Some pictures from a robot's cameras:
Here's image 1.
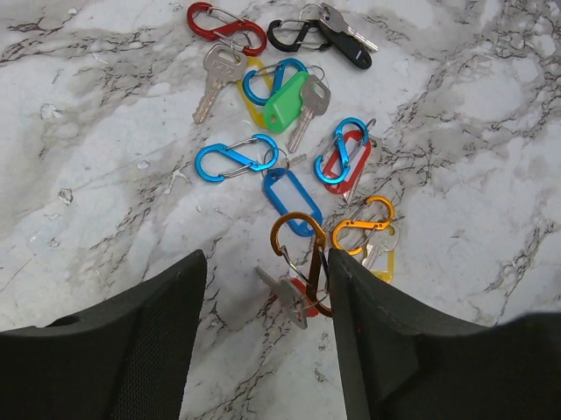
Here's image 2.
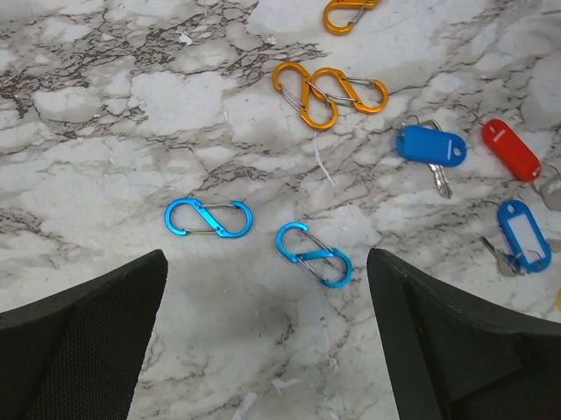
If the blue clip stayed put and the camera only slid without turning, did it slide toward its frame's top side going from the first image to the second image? yes
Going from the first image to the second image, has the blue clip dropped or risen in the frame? dropped
